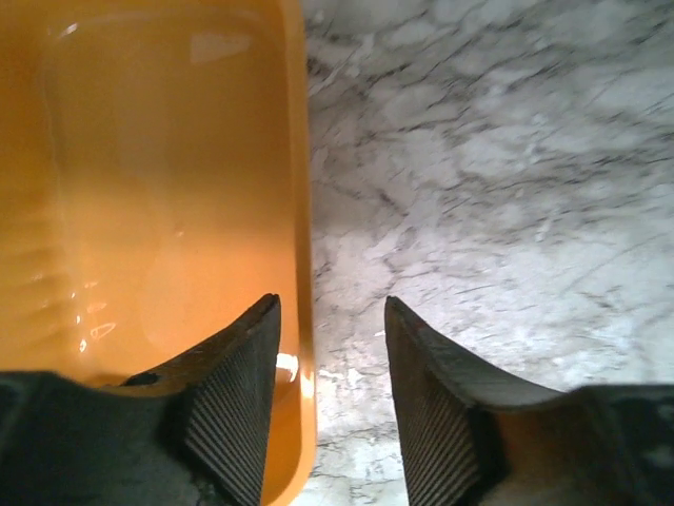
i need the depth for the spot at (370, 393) The camera is 229 mm from the spot at (370, 393).
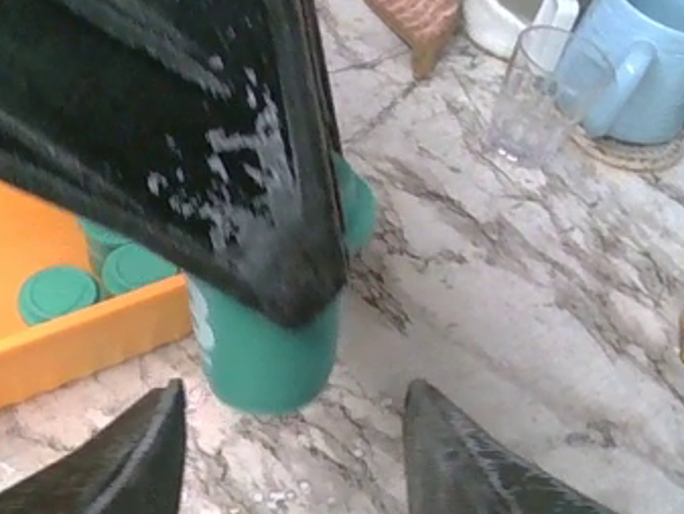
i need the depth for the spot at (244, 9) The camera is 97 mm from the spot at (244, 9).
